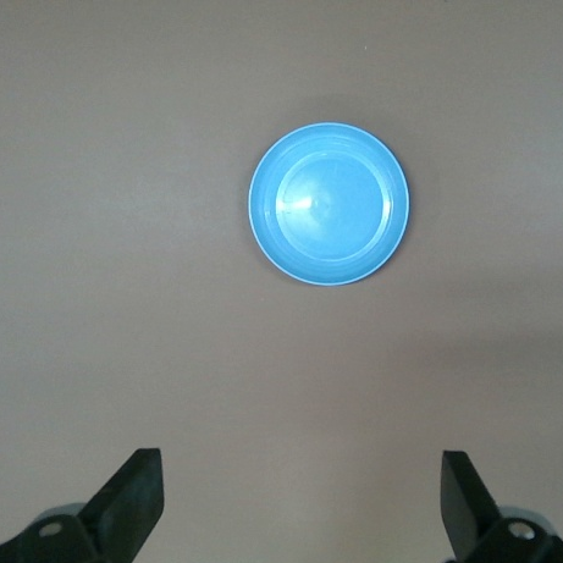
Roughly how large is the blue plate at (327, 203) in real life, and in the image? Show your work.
True size ~ 19.9 cm
Edge pixels: (329, 122), (329, 285)
Size in the image = 285 - 122 = 163 px
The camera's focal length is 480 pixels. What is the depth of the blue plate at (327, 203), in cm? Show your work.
Depth = focal length * true size / size in the image = 480 * 19.9 / 163 = 58.6 cm
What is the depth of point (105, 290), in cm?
63.7
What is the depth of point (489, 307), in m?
0.619
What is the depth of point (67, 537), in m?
0.101
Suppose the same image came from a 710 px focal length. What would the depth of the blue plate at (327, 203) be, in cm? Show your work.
Depth = focal length * true size / size in the image = 710 * 19.9 / 163 = 86.7 cm
